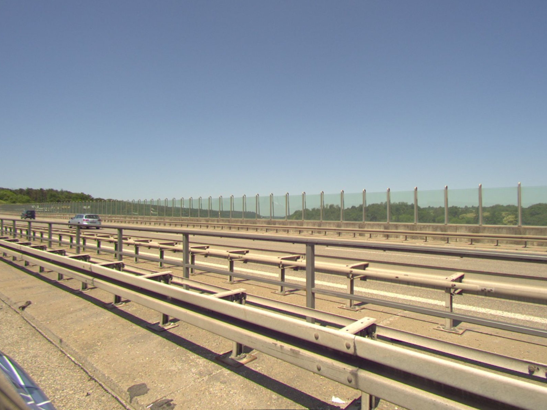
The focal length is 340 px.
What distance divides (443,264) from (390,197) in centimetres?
1381

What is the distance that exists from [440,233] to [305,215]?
11.7 m

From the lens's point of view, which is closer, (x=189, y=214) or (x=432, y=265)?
(x=432, y=265)

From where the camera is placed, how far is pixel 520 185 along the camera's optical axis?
62.8ft

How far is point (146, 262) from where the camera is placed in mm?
9985

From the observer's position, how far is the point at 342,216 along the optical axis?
2731 cm

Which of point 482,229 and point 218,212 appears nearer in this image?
point 482,229

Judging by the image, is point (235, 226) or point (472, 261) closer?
point (472, 261)

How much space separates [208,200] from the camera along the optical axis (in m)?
39.7

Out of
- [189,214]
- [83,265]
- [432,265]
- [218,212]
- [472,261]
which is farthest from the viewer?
[189,214]

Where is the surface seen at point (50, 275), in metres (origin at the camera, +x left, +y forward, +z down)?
(4.71, 7.41, 1.46)

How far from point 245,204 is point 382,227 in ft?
51.2

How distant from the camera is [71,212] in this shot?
72958 mm

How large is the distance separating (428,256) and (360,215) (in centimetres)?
1216

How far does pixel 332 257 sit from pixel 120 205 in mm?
50982

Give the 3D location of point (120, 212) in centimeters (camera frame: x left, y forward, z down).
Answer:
(2472, 5633, 112)

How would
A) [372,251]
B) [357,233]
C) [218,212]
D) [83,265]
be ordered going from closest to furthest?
[83,265] → [372,251] → [357,233] → [218,212]

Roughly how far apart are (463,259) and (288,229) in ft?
57.2

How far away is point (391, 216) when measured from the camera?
24385 mm

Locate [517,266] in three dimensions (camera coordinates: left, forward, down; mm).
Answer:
(-8065, 10973, 1978)

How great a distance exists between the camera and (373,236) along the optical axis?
25059mm

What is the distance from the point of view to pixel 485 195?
20.3 meters

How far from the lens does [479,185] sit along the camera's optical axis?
2058cm
